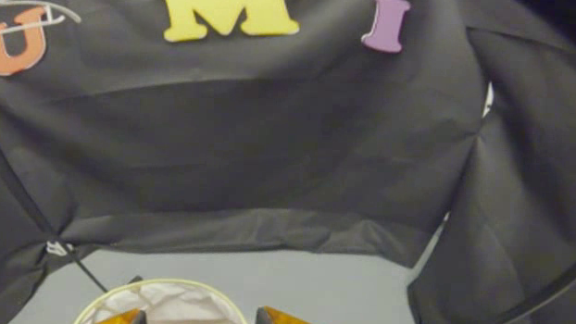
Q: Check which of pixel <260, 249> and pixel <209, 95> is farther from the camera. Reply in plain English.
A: I'd go with pixel <260, 249>.
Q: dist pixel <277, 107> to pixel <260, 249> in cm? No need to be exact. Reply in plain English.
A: 63 centimeters or so.
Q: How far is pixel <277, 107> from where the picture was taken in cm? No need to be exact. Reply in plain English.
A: It's about 86 centimeters away.
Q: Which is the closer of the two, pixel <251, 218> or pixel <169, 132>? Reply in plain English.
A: Pixel <169, 132>, I think.
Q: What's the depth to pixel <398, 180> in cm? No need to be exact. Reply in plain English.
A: Looks like 100 centimeters.
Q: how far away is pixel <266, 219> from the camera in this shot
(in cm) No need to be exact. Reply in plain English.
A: The depth is 113 centimeters.
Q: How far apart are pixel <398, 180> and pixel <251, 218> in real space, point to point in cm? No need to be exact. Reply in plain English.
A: Close to 63 centimeters.
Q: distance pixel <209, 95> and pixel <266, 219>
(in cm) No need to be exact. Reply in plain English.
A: Around 61 centimeters, point to point.
